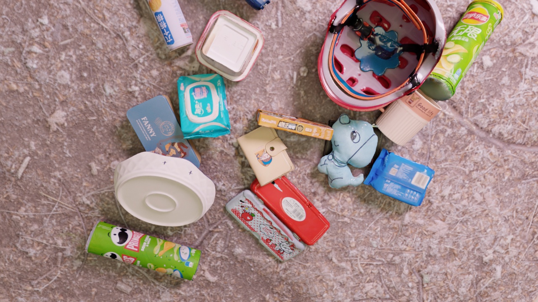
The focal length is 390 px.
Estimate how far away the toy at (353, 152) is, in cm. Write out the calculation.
Edges: (359, 120), (334, 188)
Real span parallel to the image plane ≈ 15.5 cm
Span in the image = √((359 - 334)² + (188 - 120)²) = 72 px
Depth = focal length × real span / span in the image = 390 × 15.5 / 72 = 84.0 cm
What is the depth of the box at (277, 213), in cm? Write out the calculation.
Edges: (252, 181), (314, 243)
Real span parallel to the image plane ≈ 19.5 cm
Span in the image = √((314 - 252)² + (243 - 181)²) = 88 px
Depth = focal length × real span / span in the image = 390 × 19.5 / 88 = 86.4 cm
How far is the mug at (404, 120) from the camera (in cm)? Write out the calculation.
Edges: (427, 95), (386, 136)
Real span parallel to the image plane ≈ 12.0 cm
Span in the image = √((427 - 386)² + (136 - 95)²) = 58 px
Depth = focal length × real span / span in the image = 390 × 12.0 / 58 = 80.7 cm
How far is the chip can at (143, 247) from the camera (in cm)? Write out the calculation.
Edges: (88, 236), (197, 267)
Real span parallel to the image plane ≈ 24.7 cm
Span in the image = √((197 - 88)² + (267 - 236)²) = 113 px
Depth = focal length × real span / span in the image = 390 × 24.7 / 113 = 85.2 cm
